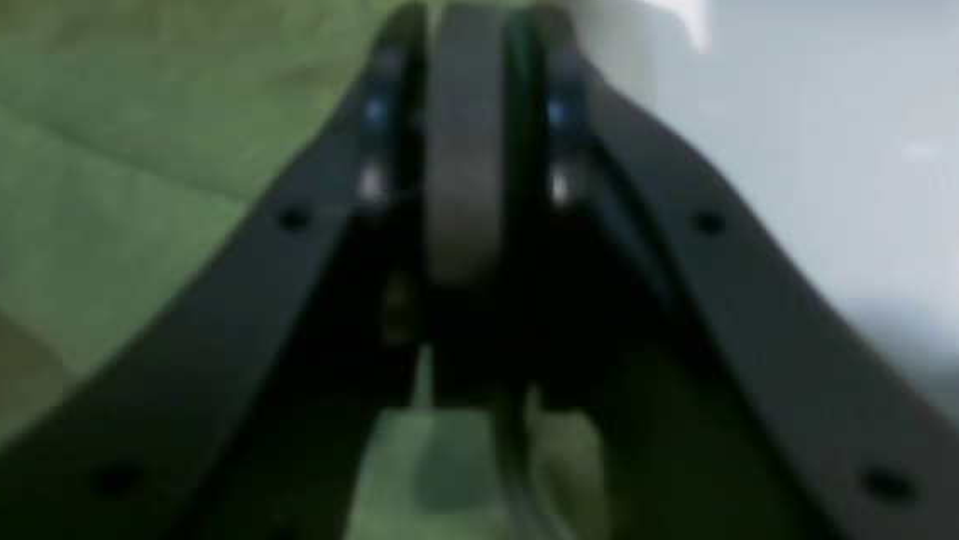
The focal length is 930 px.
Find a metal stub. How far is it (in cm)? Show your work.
Position in the image: (469, 95)
Endpoints: (465, 5), (465, 290)
Size in the image = 290 - 5 = 285 px
True size ≈ 2.9 cm
Depth = focal length · true size / size in the image = 930 · 2.9 / 285 = 9.5 cm
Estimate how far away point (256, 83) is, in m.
0.159
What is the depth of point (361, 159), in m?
0.086
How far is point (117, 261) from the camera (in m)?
0.165
